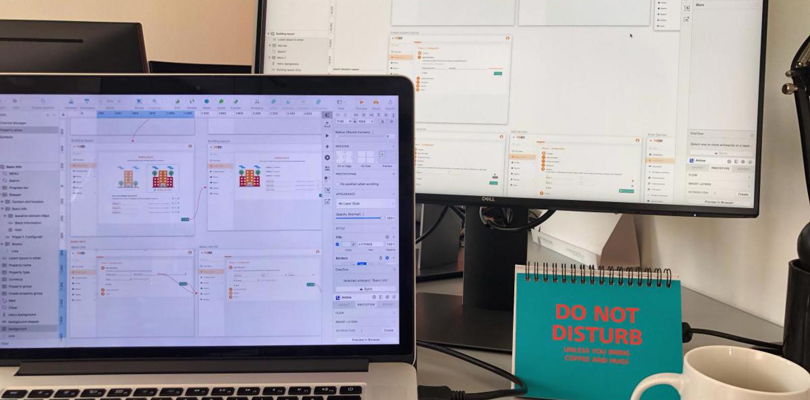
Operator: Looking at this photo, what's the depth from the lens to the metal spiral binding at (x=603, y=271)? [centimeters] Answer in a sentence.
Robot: Seen from the camera, the metal spiral binding at (x=603, y=271) lies at a depth of 66.9 cm.
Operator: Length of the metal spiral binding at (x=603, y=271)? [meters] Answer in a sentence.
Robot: The longest visible dimension of the metal spiral binding at (x=603, y=271) is 0.135 m.
